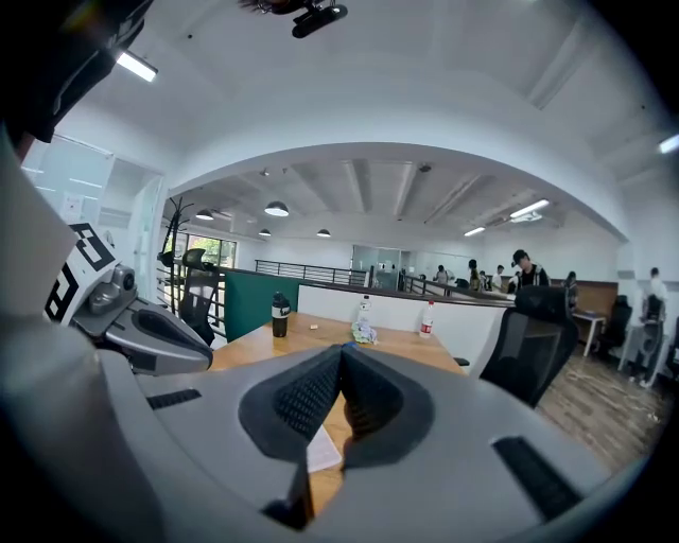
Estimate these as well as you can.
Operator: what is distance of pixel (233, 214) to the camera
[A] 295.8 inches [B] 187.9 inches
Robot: [B] 187.9 inches
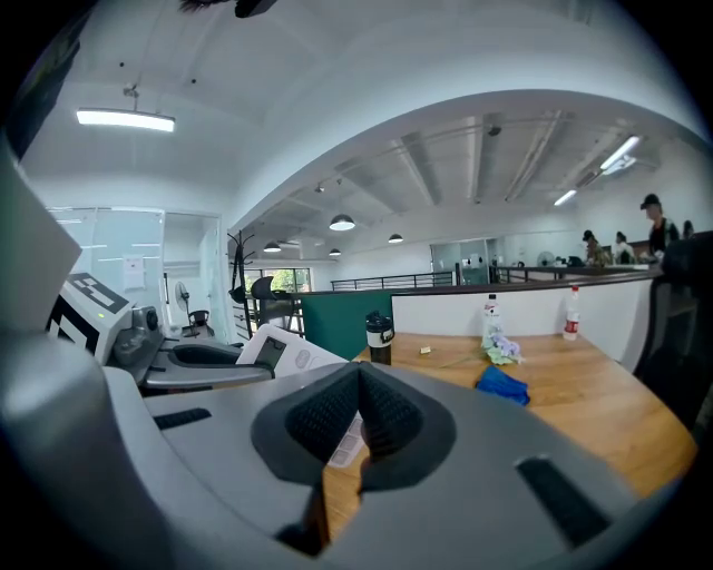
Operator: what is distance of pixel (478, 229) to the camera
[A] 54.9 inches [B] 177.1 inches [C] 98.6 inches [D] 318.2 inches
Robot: [B] 177.1 inches
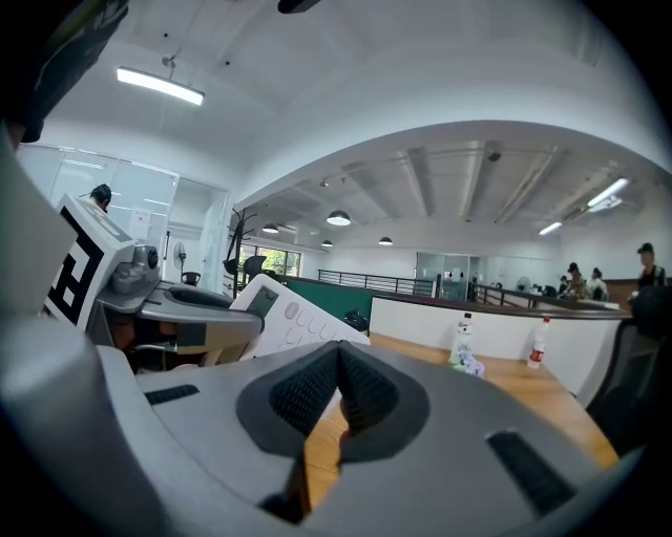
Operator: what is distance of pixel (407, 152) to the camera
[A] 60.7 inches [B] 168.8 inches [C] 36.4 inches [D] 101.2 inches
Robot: [D] 101.2 inches
